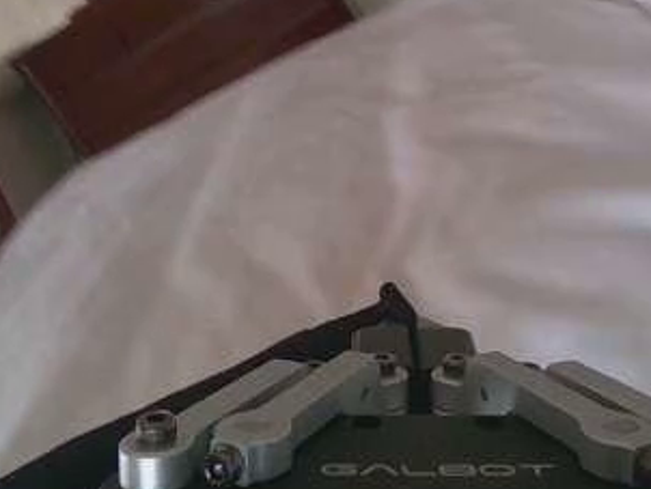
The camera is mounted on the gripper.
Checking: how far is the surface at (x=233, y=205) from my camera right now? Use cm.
About 95.9 centimetres.
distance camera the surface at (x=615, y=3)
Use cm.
About 83.7 centimetres.
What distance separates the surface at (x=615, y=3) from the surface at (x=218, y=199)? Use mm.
About 497 millimetres.
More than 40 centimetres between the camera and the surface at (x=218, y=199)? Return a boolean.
True
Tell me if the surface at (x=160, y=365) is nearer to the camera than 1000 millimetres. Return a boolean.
True
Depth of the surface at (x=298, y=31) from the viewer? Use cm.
About 302.9 centimetres.
